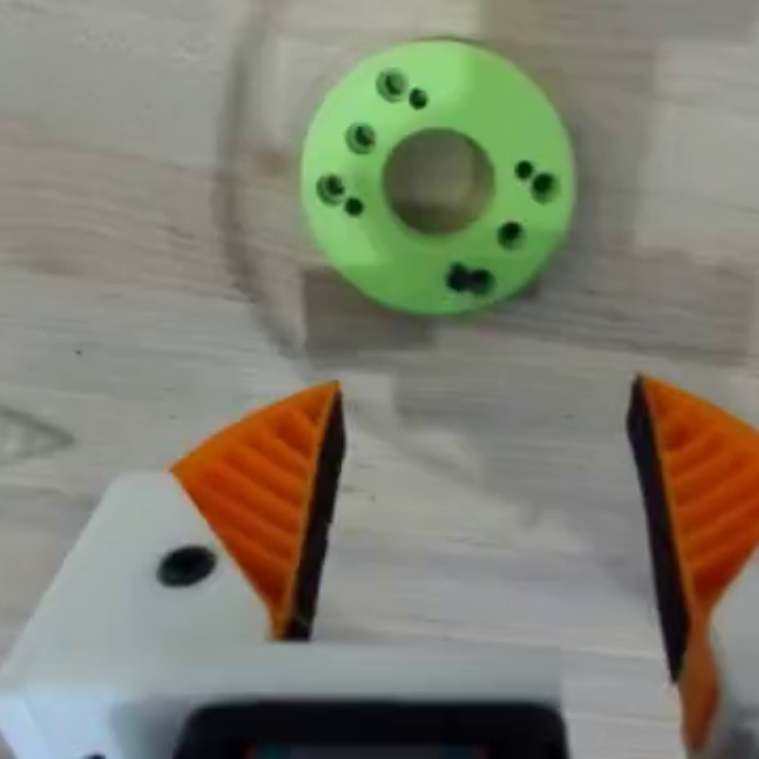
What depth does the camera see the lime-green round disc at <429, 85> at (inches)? 9.3 in
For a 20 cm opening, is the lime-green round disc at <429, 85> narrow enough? Yes
